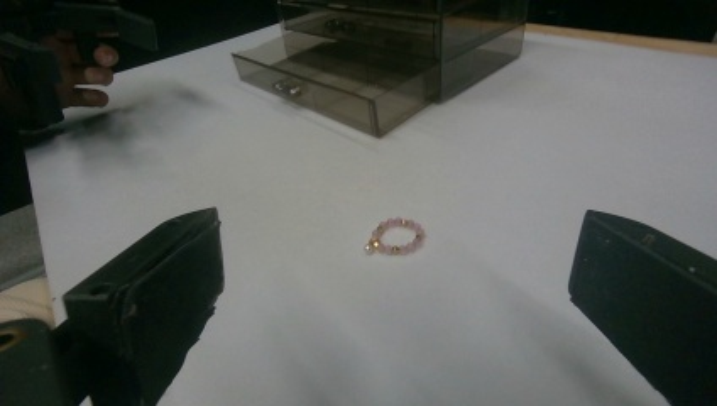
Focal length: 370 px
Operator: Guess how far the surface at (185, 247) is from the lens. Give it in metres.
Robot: 0.068
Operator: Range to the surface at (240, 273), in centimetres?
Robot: 19.6
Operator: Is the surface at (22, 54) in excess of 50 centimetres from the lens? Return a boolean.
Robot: false
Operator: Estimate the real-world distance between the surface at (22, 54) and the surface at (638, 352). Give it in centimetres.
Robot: 35.4
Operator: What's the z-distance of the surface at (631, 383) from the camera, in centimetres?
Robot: 13.1
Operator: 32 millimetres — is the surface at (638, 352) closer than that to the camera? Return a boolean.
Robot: false
